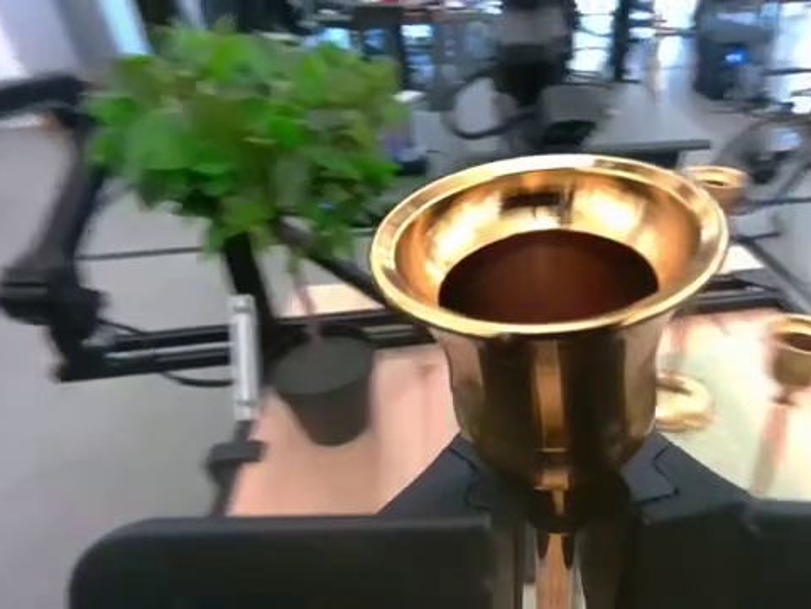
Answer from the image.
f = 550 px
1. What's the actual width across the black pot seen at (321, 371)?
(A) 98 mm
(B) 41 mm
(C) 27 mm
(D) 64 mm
A
